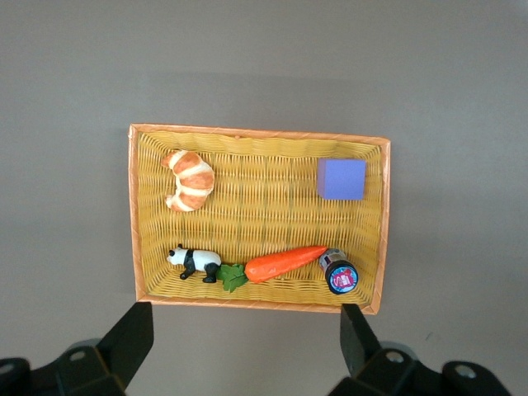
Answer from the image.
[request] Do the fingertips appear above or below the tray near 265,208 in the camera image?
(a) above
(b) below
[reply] (b) below
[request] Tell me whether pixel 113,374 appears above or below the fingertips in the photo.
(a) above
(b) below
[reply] (b) below
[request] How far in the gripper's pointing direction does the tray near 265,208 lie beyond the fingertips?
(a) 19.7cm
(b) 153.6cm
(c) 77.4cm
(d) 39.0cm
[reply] (d) 39.0cm
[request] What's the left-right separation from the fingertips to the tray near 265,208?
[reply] 0.7cm right
